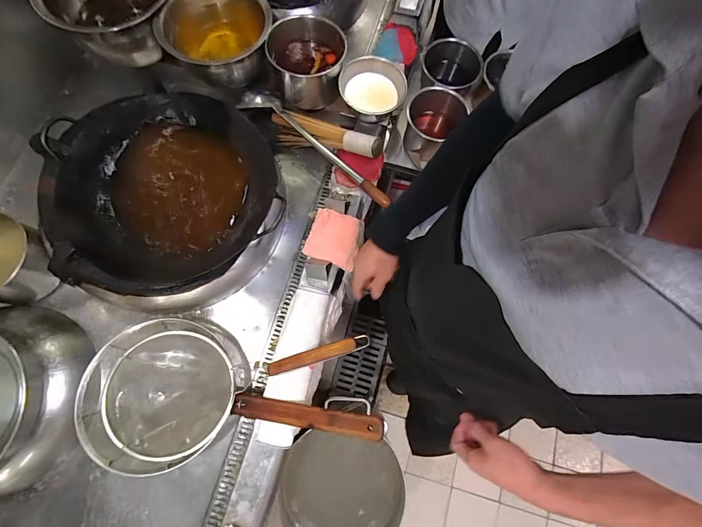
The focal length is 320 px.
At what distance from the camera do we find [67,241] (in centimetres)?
63.9

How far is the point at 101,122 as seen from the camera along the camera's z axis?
2.299 ft

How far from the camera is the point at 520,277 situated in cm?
25.8

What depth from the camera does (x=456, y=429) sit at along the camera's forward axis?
0.552 m

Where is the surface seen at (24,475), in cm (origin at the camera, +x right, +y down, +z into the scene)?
(-67.5, 43.8, 66.0)

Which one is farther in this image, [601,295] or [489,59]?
[489,59]

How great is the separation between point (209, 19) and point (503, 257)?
0.989 m

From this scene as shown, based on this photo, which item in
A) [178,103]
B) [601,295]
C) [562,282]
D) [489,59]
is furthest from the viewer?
[489,59]

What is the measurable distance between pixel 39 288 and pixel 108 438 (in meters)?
0.411

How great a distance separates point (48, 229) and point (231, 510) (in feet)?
2.181

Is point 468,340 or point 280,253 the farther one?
point 280,253

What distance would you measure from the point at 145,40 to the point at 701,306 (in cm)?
109.1

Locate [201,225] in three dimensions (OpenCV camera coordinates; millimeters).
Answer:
(-338, -86, 724)

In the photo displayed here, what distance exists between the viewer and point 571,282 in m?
0.221

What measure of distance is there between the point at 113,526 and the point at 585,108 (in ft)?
3.335

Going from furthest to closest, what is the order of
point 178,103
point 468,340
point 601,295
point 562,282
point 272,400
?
point 178,103 > point 272,400 > point 468,340 > point 562,282 > point 601,295

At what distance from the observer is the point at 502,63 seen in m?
0.813

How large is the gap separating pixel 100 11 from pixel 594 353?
1.357 metres

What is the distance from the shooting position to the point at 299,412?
61.8 cm

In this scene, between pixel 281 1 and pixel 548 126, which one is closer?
pixel 548 126

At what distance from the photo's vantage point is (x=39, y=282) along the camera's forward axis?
756 mm

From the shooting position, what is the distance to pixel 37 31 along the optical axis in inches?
33.11

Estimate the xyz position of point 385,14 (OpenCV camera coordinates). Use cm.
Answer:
(11.1, -79.2, 101.7)
